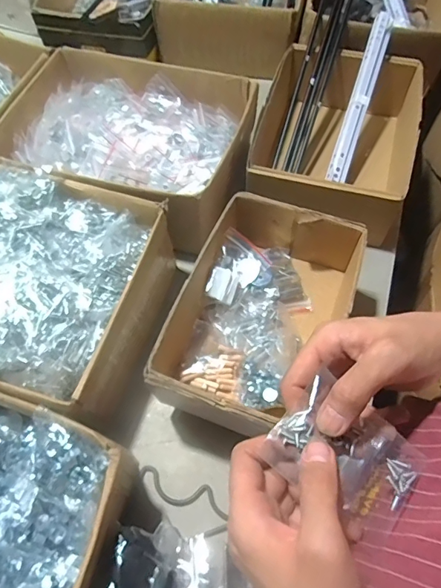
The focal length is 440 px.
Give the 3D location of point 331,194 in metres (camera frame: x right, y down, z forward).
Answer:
(0.144, -0.130, 0.570)

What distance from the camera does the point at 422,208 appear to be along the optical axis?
89.4 cm

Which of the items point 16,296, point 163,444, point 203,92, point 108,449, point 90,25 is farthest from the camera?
point 90,25

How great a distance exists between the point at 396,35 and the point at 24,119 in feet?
1.908

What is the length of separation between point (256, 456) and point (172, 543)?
223 millimetres

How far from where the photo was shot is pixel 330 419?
0.917 ft

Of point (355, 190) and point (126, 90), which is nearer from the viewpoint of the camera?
point (355, 190)

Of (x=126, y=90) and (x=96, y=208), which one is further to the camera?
(x=126, y=90)

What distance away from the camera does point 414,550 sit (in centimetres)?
24.3

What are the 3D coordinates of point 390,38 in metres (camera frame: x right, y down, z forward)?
(0.262, -0.392, 0.673)

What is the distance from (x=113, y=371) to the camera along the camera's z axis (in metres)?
0.471

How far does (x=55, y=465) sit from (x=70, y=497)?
1.19 inches

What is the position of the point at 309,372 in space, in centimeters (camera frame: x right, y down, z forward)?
(6.2, 5.5, 30.5)

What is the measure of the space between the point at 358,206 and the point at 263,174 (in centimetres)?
13.3

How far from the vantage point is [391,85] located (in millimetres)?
721

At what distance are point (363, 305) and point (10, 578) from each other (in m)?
0.485

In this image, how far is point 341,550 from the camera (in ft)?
0.733

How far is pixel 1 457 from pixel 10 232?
23.3 cm

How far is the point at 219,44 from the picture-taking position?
0.783m

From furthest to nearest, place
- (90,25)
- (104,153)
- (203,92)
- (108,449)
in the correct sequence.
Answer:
(90,25)
(203,92)
(104,153)
(108,449)

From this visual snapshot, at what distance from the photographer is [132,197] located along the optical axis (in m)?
0.537

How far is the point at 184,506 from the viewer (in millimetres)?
477

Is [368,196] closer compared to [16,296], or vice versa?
[16,296]
